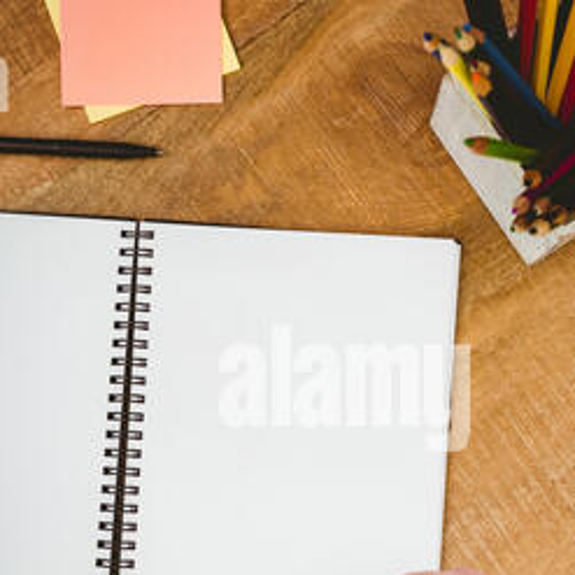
Judging from the image, how far is the blank white page at pixel (280, 476) from the yellow sticky note at pixel (54, 10) in centimeters? 26 cm.
